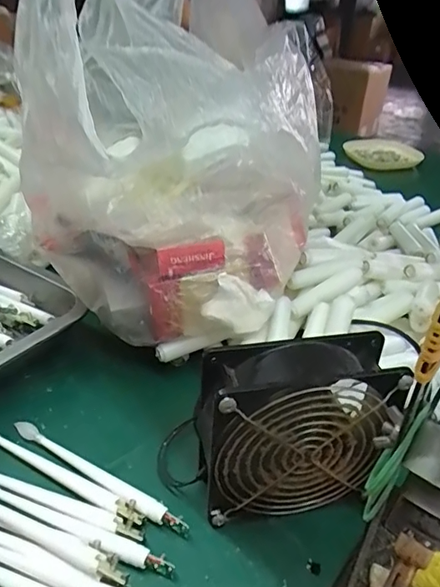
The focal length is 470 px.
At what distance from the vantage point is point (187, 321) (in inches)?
15.34

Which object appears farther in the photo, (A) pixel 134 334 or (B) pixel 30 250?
(B) pixel 30 250

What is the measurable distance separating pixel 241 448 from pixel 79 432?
0.160 meters

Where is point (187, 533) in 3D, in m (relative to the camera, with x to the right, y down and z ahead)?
(-0.021, 0.153, 0.300)

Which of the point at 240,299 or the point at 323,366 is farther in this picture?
the point at 240,299

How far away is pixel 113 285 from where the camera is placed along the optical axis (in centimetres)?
38.2

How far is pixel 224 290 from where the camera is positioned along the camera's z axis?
14.92 inches

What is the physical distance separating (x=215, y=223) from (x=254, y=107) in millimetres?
94

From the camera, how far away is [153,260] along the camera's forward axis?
0.358m

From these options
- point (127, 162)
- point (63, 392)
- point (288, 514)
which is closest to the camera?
point (127, 162)

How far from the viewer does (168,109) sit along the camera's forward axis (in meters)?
0.274

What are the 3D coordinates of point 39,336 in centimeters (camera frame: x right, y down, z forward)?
(-14.9, 3.5, 38.9)

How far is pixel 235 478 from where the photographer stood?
0.922 feet

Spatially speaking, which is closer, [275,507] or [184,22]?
[275,507]

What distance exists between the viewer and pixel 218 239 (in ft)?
1.198

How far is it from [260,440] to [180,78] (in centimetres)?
21.5

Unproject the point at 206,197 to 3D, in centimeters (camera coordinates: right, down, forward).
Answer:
(-1.1, -7.8, 38.4)

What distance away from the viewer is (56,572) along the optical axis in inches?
10.72

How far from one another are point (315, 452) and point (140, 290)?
0.180 m

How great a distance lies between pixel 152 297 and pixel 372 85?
93.09 inches

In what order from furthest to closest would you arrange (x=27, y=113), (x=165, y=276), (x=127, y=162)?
(x=165, y=276) > (x=127, y=162) > (x=27, y=113)

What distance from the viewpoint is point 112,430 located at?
1.210ft

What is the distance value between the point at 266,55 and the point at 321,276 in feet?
0.663
